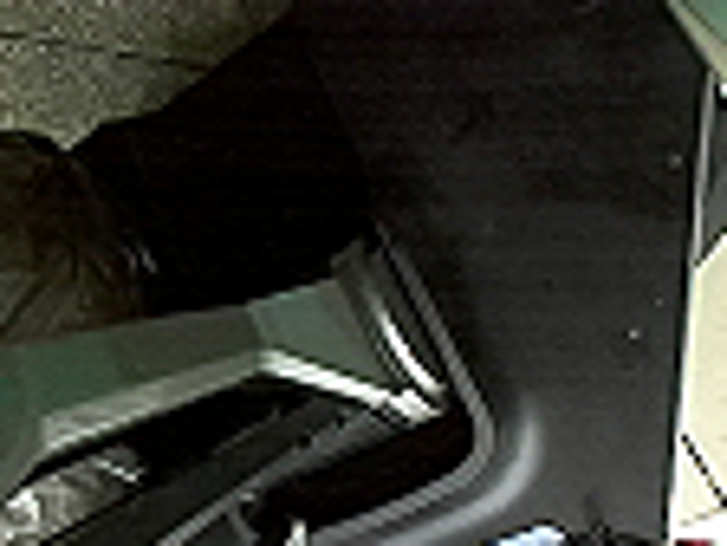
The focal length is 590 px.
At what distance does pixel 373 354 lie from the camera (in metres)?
0.33

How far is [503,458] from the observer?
37.4cm

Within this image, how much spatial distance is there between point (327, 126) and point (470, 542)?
332mm

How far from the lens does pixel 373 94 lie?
44.9 cm

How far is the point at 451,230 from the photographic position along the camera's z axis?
1.350 ft

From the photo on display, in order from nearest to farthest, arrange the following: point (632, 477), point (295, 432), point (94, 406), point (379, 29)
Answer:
point (94, 406), point (295, 432), point (632, 477), point (379, 29)

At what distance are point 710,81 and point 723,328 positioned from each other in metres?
0.38

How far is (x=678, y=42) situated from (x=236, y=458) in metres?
0.36

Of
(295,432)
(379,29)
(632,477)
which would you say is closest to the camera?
(295,432)

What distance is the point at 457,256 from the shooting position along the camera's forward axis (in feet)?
1.33

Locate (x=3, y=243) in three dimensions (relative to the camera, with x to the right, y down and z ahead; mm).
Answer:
(-209, -17, 359)

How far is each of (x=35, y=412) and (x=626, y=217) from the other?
1.111 feet

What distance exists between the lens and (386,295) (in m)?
0.36

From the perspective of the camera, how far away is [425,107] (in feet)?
1.42

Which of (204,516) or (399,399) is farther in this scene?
(399,399)

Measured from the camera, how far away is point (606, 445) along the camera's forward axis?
36.0 cm

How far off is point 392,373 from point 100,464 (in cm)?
16.5

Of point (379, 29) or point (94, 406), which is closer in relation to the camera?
point (94, 406)

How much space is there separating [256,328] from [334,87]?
256 millimetres

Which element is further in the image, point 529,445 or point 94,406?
point 529,445

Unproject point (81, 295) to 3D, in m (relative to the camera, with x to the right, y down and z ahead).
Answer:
(-0.171, 0.014, 0.372)

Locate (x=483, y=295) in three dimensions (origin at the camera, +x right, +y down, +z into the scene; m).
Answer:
(0.083, 0.016, 0.397)

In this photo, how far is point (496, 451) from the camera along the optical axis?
374mm
